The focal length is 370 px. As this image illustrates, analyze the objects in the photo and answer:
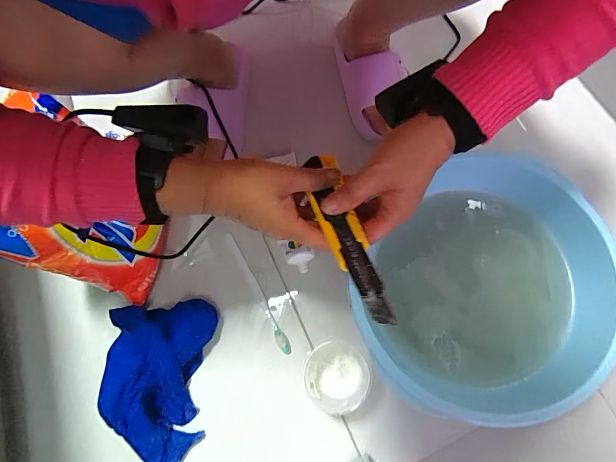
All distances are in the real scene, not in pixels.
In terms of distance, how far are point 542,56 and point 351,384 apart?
15.25 inches

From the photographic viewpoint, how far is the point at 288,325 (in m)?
0.488

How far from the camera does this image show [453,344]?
0.422 meters

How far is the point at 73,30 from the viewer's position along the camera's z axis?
26.2 cm

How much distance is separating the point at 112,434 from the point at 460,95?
0.523 metres

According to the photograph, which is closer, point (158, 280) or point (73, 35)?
point (73, 35)

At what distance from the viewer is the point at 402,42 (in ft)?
2.264

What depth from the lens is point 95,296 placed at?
526 mm

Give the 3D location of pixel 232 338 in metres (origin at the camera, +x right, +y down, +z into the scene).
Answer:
(-0.096, 0.140, 0.492)

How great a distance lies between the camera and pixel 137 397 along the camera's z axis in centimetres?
44.4

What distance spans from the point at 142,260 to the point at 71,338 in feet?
0.507

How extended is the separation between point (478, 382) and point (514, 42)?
0.340 meters

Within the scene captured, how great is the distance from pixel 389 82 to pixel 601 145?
338 mm

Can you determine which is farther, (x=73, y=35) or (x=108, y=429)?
(x=108, y=429)

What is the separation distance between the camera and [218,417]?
1.521 ft

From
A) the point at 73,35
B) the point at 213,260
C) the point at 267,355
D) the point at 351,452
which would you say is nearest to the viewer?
the point at 73,35

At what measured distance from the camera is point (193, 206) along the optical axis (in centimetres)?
31.1

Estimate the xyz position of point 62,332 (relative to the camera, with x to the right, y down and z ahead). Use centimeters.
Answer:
(-32.2, 13.4, 52.7)

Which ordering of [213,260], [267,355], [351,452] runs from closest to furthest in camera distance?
[351,452] < [267,355] < [213,260]

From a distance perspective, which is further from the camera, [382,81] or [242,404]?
[382,81]

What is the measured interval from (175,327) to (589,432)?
0.526 metres

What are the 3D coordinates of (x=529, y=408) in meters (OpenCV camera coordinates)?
(0.225, 0.180, 0.352)

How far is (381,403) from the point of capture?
0.437 m
